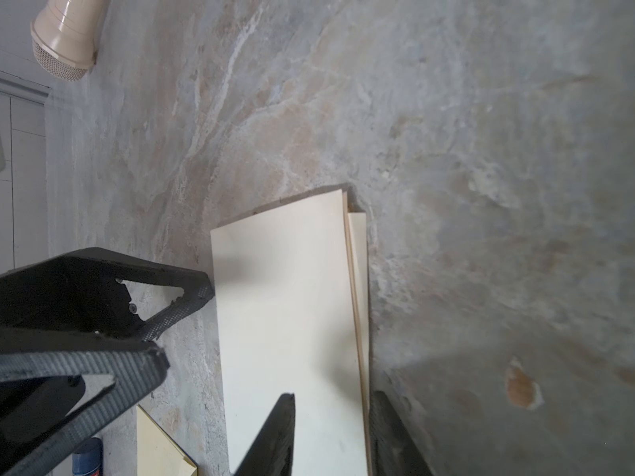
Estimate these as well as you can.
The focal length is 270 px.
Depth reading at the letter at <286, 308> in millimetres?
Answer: The letter at <286, 308> lies at roughly 122 millimetres from the camera.
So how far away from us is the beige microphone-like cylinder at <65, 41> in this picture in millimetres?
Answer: The range from the camera to the beige microphone-like cylinder at <65, 41> is 300 millimetres.
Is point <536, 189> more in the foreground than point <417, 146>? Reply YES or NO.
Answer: YES
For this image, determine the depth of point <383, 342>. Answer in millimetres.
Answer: Relative to the camera, point <383, 342> sits at a depth of 93 millimetres.
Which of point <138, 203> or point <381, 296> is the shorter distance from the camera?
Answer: Depth-wise, of point <138, 203> and point <381, 296>, the nearer is point <381, 296>.
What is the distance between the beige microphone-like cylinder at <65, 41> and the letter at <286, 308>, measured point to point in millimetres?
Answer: Measured point to point, the beige microphone-like cylinder at <65, 41> and the letter at <286, 308> are 374 millimetres apart.
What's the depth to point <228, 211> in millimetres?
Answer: The estimated depth of point <228, 211> from the camera is 156 millimetres.
